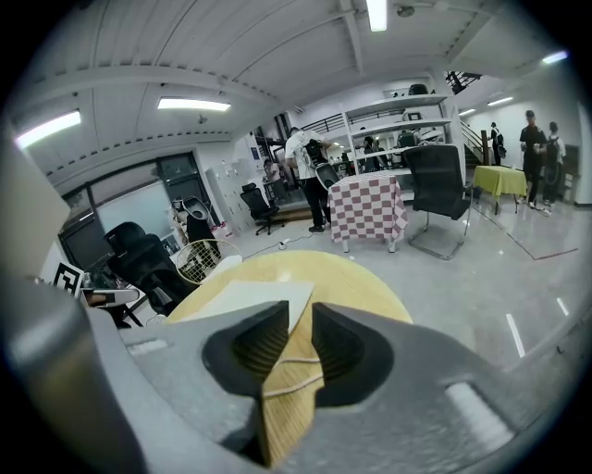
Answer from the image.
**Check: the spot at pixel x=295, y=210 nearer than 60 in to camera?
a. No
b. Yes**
a.

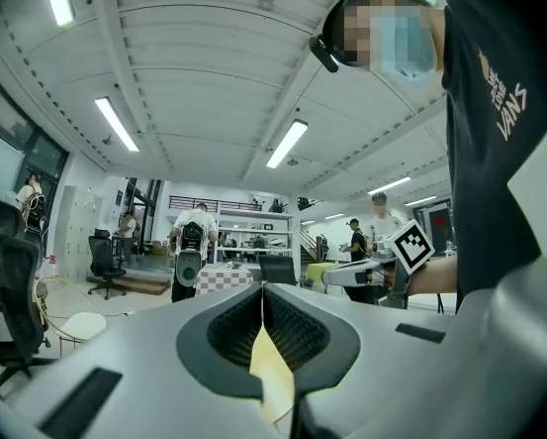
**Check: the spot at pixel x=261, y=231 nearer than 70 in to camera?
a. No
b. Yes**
a.

